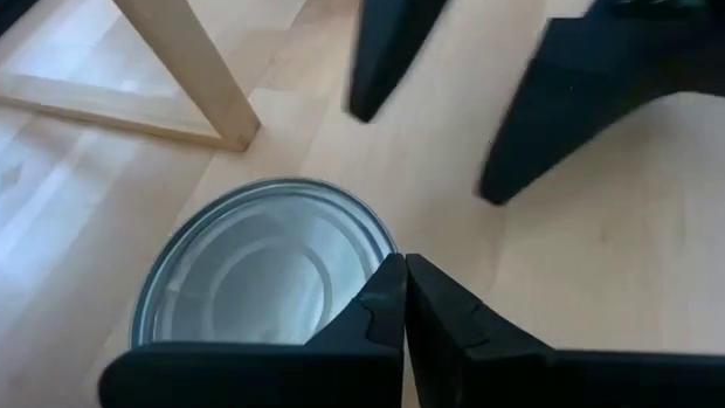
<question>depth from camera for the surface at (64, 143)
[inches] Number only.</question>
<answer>8.4</answer>
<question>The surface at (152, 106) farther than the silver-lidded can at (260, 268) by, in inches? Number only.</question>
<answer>3.2</answer>
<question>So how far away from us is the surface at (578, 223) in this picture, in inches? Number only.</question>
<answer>5.5</answer>
